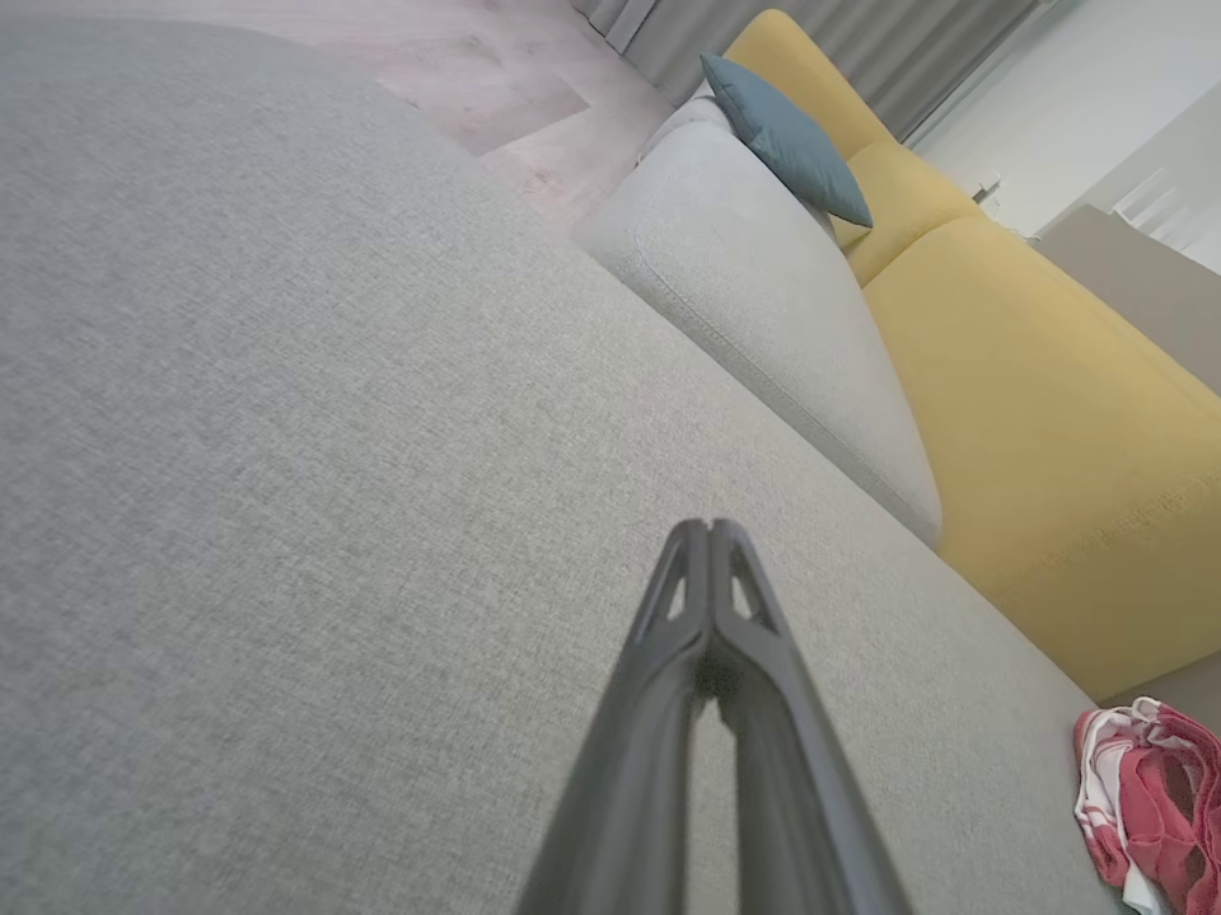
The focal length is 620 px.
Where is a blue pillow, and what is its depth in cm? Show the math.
Pixel: (787, 140)
Endpoints: (705, 54), (870, 227)
Span in the image = √((870 − 705)² + (227 − 54)²) = 239 px
True span ≈ 65.5 cm
Depth = focal length × true span ÷ span in the image = 620 × 65.5 ÷ 239 = 169.9 cm
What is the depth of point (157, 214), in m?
0.197
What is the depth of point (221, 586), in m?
0.148
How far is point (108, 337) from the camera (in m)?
0.162
